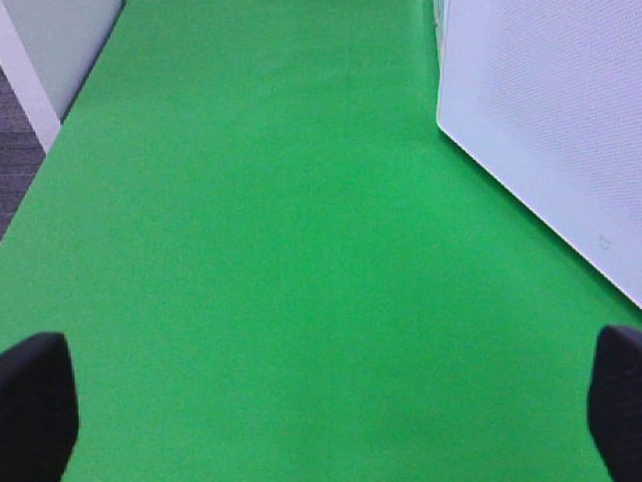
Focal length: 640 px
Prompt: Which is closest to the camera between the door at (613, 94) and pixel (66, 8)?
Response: The door at (613, 94).

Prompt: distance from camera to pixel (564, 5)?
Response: About 361 millimeters.

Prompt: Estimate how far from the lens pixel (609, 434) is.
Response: About 116 millimeters.

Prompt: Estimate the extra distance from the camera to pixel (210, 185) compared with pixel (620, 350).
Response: About 410 millimeters.

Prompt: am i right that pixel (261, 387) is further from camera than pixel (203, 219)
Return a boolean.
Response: False

